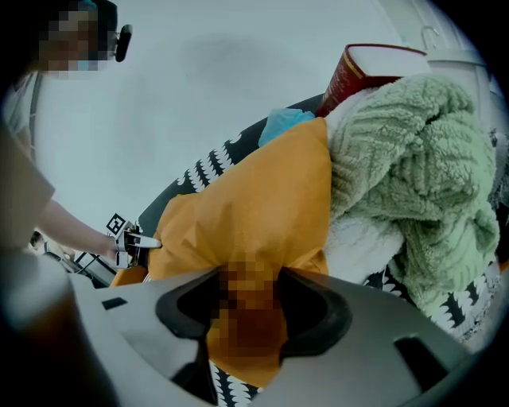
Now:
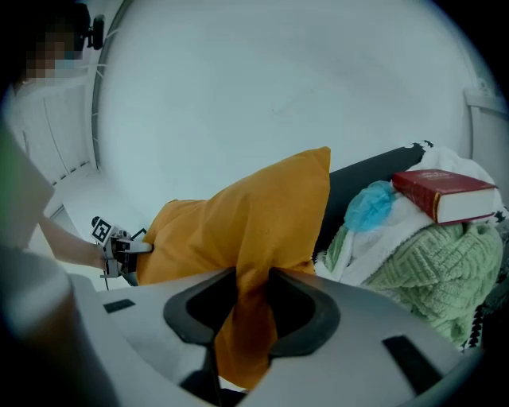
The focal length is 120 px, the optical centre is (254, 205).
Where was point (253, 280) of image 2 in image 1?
moved
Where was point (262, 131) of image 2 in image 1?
[196, 103]
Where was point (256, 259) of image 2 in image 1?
moved
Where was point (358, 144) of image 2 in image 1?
[292, 103]
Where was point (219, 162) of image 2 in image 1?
[155, 144]
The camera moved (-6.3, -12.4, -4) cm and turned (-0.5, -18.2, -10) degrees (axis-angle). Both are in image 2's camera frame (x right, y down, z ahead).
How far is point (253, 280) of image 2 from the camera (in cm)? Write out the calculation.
In image 1: it moved, so can't triangulate
Depth ≈ 9.3 cm
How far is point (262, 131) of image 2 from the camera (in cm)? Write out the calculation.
In image 1: (196, 103)
Lens distortion: too large to triangulate
Depth ≈ 41.8 cm
